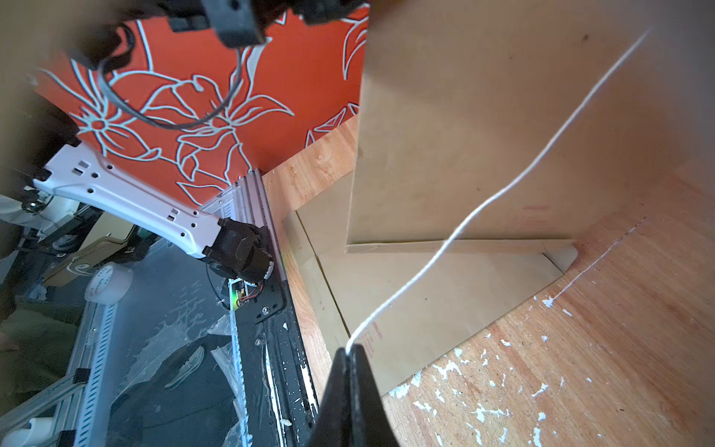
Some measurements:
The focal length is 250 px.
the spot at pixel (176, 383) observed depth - 0.466 m.
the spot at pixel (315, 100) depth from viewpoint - 0.664 m.
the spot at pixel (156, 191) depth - 0.354 m.
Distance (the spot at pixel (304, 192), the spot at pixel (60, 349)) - 0.692 m.
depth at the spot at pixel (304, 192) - 0.599 m.
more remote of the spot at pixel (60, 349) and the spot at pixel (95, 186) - The spot at pixel (60, 349).
